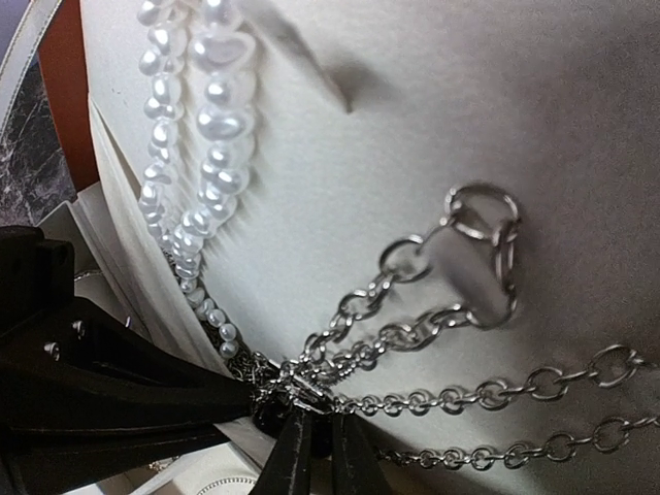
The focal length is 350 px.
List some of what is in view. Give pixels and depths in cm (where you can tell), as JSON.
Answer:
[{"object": "cream case lid", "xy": [413, 124], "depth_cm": 4.2}, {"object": "silver chain", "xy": [485, 393]}]

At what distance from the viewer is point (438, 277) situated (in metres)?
0.049

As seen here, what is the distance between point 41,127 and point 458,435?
1.233 ft

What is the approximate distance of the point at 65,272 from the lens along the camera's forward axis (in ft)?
0.352

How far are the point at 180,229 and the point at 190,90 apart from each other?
3.8cm

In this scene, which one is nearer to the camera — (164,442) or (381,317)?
(381,317)

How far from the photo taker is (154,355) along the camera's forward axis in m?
0.107

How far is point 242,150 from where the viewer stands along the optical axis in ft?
0.203

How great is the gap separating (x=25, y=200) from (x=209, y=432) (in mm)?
271

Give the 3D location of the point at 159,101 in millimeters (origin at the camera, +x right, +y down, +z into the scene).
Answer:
(-37, -33, 70)

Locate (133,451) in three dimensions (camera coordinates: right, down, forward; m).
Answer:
(-0.053, 0.058, 0.080)

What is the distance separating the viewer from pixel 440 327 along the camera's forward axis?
0.053m

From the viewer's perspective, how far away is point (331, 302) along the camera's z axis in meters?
0.067

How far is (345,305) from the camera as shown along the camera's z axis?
0.064 metres

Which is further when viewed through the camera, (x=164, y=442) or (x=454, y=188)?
(x=164, y=442)

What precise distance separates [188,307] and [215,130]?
0.067 meters

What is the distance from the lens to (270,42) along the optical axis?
4.9 centimetres
